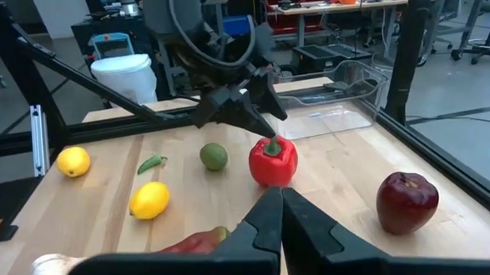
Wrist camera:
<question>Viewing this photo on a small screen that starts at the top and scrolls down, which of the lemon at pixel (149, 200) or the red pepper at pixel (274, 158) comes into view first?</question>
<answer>the red pepper</answer>
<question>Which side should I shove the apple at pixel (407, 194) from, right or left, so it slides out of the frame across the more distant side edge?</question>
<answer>right</answer>
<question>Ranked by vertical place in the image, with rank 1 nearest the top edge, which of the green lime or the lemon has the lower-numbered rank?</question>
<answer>the green lime</answer>
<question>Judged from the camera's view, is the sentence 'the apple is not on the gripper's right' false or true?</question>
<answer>false</answer>
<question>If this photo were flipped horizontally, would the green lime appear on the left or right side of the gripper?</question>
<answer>right</answer>
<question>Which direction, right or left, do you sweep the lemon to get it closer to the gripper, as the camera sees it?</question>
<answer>right</answer>
